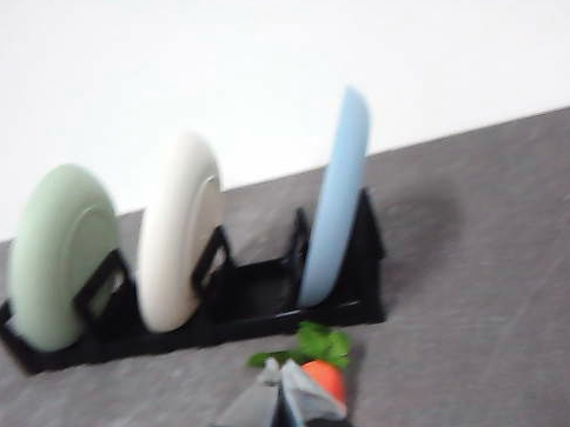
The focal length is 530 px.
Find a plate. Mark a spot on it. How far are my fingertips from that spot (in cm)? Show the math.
Where the fingertips would meet: at (280, 378), depth ≈ 13.4 cm
Plate: at (66, 235), depth ≈ 49.0 cm
Forward = object depth − fingertip depth = 49.0 − 13.4 = 35.6 cm
Right of the fingertips ≈ -19.8 cm
Down from the fingertips ≈ -6.3 cm
Distance = √(forward² + right² + down²) = √(35.6² + (-19.8)² + (-6.3)²) = 41.2 cm
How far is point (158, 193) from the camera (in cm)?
41.3
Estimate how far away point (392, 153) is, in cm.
75.5
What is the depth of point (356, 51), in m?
0.708
